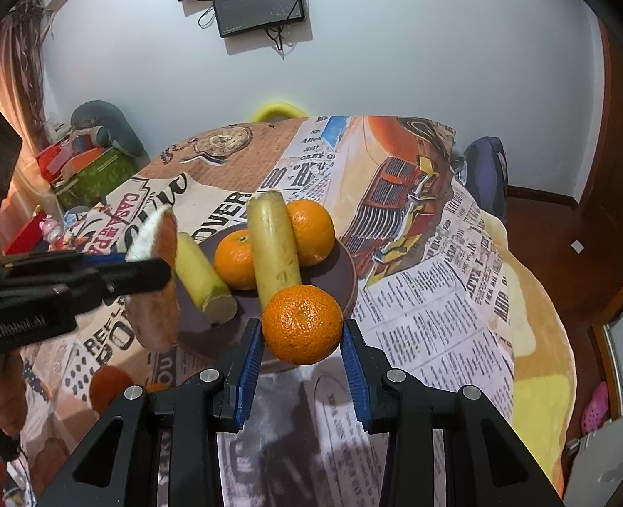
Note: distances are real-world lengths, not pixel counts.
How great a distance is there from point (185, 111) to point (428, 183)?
136.2cm

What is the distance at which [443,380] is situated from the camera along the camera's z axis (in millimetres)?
165

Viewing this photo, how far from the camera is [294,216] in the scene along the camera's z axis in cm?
23.5

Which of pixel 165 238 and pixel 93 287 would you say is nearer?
pixel 93 287

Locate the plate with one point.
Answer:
[348,281]

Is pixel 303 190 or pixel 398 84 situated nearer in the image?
pixel 303 190

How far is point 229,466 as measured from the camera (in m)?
0.131

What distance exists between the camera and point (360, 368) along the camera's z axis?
0.270 feet

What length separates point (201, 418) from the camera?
5.5 centimetres

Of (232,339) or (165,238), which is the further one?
(232,339)

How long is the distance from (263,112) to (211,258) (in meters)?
1.118

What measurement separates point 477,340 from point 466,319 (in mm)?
23

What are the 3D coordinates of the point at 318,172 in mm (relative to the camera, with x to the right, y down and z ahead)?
(12, -129, 397)

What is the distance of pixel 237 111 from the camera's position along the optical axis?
3.804ft

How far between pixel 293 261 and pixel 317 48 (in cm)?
119.3

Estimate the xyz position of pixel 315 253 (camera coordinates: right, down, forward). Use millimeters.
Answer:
(4, 0, 237)

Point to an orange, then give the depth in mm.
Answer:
(302, 324), 102 mm

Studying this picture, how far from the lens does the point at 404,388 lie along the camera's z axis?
0.226ft

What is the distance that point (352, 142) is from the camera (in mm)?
425
